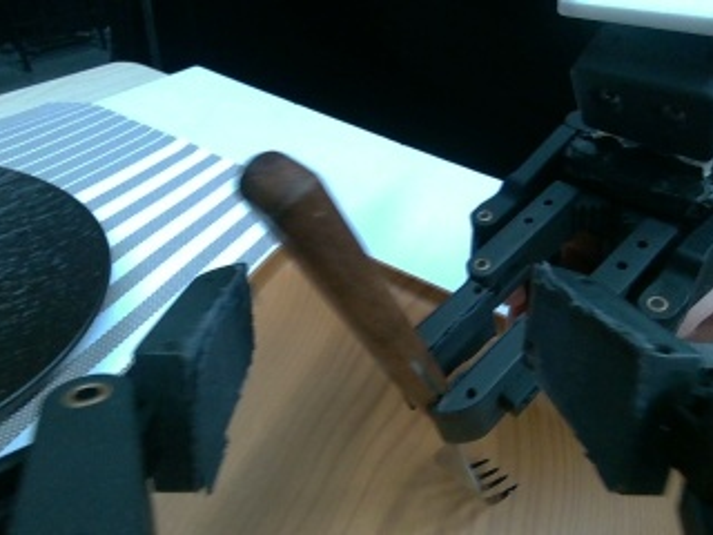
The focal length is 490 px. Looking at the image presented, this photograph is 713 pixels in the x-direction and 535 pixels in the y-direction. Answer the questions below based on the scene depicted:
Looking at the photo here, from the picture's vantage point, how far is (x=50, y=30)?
82.57 inches

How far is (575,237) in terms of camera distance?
188mm

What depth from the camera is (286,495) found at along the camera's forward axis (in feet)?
0.67

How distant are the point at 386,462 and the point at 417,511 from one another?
25mm

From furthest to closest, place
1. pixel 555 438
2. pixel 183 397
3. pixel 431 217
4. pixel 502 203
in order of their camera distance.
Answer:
1. pixel 431 217
2. pixel 555 438
3. pixel 502 203
4. pixel 183 397

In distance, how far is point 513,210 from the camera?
0.604ft

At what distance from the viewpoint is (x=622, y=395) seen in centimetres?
7.3

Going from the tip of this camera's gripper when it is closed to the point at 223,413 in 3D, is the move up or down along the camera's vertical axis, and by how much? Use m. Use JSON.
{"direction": "down", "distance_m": 0.017}

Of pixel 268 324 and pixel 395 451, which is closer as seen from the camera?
pixel 395 451

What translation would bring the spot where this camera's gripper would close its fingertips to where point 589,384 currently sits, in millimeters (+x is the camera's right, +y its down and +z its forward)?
(32, 12, -32)

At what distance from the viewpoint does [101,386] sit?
0.07m

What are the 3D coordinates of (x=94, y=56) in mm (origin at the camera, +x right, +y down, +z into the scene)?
(-1184, -953, 2153)

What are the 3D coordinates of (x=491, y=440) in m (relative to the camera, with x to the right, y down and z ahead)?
(0.068, 0.088, 0.246)

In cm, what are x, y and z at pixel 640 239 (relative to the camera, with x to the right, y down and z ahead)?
(9.0, -0.9, 15.3)

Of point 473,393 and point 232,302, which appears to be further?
point 473,393

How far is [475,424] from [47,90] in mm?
491

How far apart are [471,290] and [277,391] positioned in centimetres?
12.1

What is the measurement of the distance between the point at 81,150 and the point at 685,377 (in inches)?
16.15

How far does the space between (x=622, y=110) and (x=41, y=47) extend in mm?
2600

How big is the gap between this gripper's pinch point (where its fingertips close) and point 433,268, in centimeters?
23.3

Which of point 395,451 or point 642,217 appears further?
point 395,451

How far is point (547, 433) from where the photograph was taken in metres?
0.26

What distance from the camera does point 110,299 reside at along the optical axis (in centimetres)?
26.6

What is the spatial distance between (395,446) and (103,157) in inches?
12.05

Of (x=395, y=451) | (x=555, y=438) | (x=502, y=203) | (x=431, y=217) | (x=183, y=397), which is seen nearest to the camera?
(x=183, y=397)

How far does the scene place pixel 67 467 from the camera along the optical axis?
0.05 meters

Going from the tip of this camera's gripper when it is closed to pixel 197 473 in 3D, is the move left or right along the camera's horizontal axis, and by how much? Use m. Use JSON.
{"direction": "left", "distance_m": 0.031}
